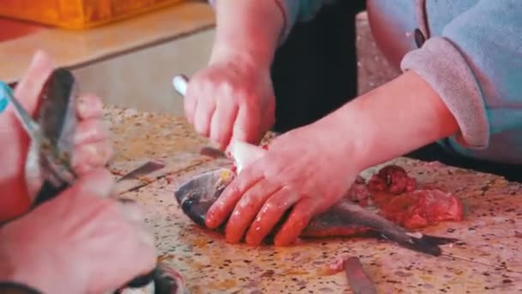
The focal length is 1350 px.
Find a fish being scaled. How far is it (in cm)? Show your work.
Pixel: (318, 224)
Edges: (179, 186), (455, 240)
Apparent size = √((455 − 179)² + (240 − 186)²) = 281 px
Physical size ≈ 32.0 cm
Distance from the camera = focal length × physical size / apparent size = 1350 × 32.0 / 281 = 153.7 cm
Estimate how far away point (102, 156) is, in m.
1.255
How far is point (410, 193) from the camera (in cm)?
160.8
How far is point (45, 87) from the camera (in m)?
1.240
